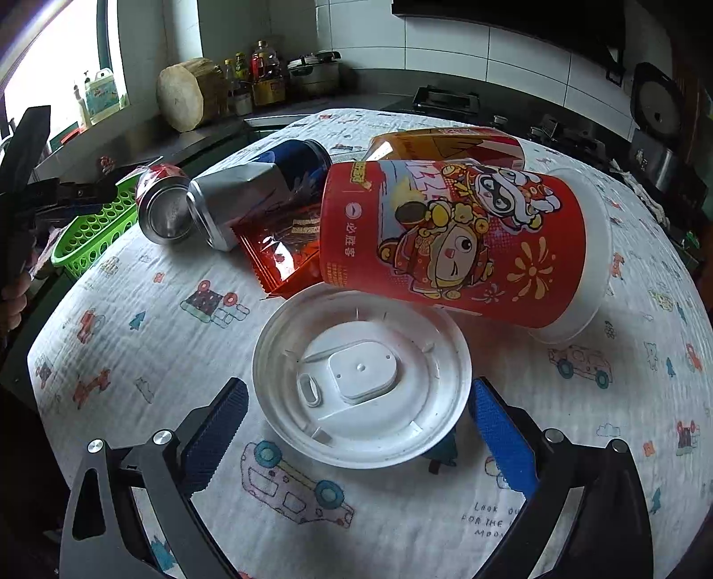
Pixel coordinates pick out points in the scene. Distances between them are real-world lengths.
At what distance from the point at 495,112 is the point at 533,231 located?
1.111 m

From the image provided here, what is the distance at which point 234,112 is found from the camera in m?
0.748

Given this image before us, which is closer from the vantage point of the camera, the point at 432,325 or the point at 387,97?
the point at 432,325

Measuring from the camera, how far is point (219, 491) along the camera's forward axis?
0.092 metres

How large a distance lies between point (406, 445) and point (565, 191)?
12.2cm

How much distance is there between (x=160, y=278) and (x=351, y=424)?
0.637ft

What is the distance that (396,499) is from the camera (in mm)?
92

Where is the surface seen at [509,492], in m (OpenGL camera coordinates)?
(0.069, -0.084, -0.086)

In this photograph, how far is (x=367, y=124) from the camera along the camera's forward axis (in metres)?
0.445

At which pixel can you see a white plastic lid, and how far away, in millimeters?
[361,374], 114 millimeters

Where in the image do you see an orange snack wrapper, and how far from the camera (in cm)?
(281,250), 15.7 cm

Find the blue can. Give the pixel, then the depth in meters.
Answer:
(259,192), 0.168 meters

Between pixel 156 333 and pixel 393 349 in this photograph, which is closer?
pixel 393 349

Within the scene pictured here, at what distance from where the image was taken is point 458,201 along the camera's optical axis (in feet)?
0.284

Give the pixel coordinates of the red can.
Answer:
(165, 205)

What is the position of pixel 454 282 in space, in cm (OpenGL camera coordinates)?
(3.7, 0.8, -9.7)

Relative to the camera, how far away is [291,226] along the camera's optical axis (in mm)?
169

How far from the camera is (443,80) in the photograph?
774 mm

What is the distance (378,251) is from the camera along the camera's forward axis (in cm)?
9.7

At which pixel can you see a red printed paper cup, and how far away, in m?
(464, 241), 0.088 m

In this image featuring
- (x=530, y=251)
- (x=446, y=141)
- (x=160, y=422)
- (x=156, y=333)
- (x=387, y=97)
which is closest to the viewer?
(x=530, y=251)
